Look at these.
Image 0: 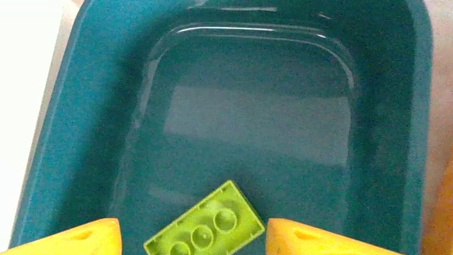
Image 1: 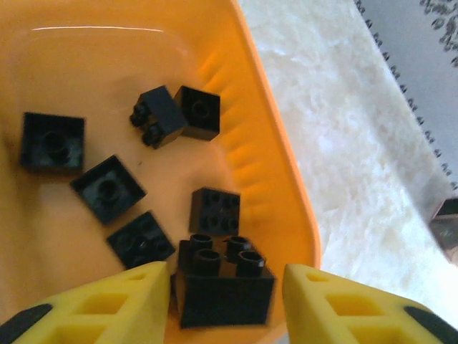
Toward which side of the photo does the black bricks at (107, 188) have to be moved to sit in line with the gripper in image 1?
Right
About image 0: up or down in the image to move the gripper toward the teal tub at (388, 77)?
Up
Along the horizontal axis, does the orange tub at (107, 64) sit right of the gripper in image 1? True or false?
False
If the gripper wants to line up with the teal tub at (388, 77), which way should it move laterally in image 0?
Right
